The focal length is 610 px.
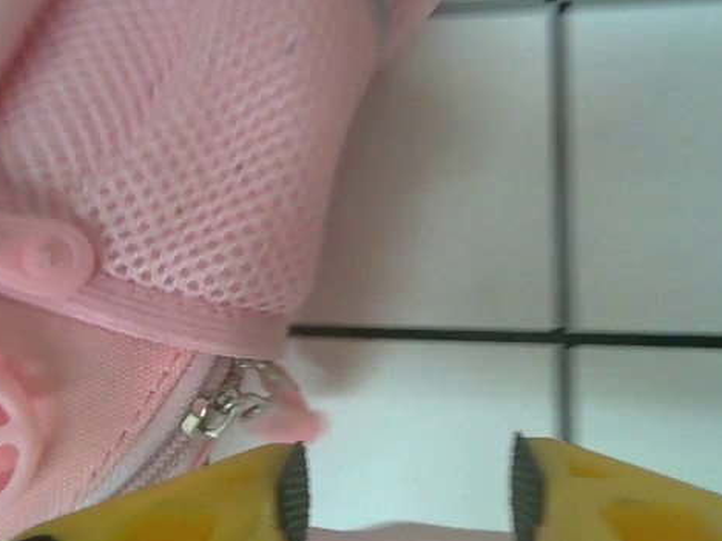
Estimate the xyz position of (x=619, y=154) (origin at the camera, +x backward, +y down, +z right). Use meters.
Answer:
(-0.163, -0.032, 0.072)

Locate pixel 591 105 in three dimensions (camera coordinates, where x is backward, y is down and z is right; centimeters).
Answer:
(-16.7, -4.7, 6.5)

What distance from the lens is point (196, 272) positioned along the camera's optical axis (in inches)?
4.64

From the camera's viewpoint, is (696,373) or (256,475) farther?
(696,373)

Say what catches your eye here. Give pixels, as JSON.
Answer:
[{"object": "mesh side pocket", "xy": [212, 181]}]

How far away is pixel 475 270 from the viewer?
0.551 ft

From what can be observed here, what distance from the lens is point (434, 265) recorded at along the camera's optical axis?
0.560 feet

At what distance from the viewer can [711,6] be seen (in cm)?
16.4

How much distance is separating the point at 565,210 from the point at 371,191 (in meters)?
0.056

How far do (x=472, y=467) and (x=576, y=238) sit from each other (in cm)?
6.7

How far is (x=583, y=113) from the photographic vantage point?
0.550 ft

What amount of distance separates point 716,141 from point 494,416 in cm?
9.6

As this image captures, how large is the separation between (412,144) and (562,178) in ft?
0.145

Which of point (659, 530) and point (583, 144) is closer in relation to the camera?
point (659, 530)

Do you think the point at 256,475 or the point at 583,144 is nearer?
the point at 256,475

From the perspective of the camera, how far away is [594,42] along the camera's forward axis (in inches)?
6.70

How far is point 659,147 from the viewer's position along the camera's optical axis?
16.1 cm

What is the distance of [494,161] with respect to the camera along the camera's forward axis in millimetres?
172
